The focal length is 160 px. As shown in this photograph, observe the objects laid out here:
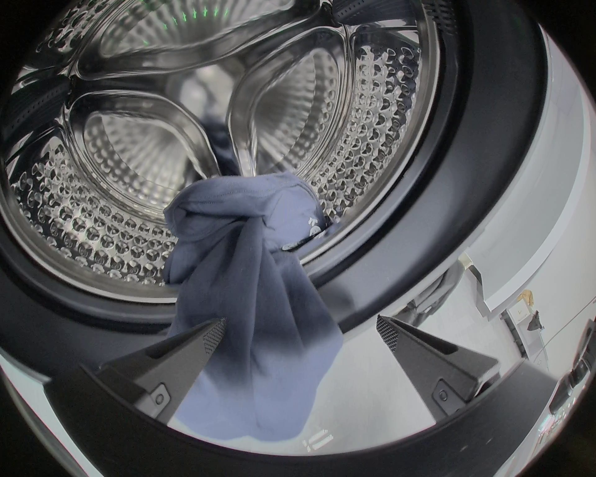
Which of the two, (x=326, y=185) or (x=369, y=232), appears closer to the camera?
(x=369, y=232)

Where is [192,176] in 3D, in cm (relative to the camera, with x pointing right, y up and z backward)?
(-18.4, 10.8, -24.2)

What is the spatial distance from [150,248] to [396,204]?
1.133ft

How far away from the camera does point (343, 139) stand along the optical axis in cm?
27.9

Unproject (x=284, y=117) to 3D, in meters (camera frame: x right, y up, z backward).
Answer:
(-0.024, 0.215, -0.245)

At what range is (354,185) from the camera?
0.844 ft

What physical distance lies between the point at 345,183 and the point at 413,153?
177 mm

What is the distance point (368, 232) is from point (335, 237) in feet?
0.103

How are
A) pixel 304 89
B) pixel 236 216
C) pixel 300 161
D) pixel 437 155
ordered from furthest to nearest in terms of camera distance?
1. pixel 300 161
2. pixel 304 89
3. pixel 236 216
4. pixel 437 155

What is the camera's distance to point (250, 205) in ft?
0.542

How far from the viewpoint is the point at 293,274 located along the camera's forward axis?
0.137 m

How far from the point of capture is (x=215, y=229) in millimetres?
169

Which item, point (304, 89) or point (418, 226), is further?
point (304, 89)

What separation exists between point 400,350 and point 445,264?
6.3 centimetres

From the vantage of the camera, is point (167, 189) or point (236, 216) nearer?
point (236, 216)

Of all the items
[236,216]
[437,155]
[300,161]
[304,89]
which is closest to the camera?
[437,155]

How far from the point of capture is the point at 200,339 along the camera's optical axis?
0.069 meters

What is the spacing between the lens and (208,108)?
6.84 inches

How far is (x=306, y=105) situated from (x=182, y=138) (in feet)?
0.736

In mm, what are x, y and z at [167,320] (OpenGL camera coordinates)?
(-104, -66, -98)

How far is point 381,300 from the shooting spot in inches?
4.13

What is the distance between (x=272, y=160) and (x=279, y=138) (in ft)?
0.147

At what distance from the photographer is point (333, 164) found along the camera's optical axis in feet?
0.981
